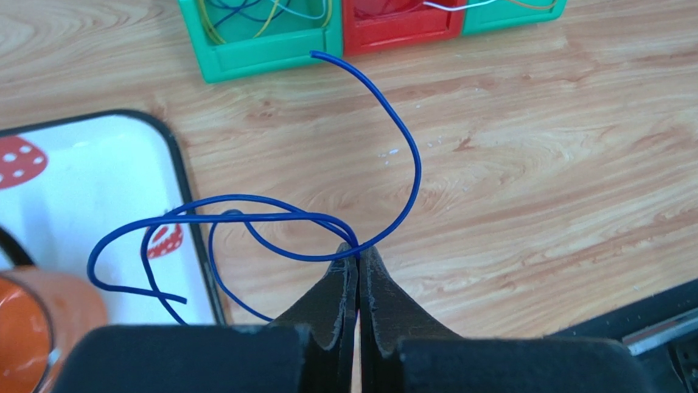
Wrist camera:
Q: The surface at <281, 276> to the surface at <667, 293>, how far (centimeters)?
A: 41.2 centimeters
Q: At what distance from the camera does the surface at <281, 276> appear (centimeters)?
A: 34.2 centimeters
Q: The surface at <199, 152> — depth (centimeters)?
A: 34.5 centimeters
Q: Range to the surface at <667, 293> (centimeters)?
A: 41.2 centimeters
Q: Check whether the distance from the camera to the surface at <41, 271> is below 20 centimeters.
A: No
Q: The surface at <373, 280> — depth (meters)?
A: 0.103 meters
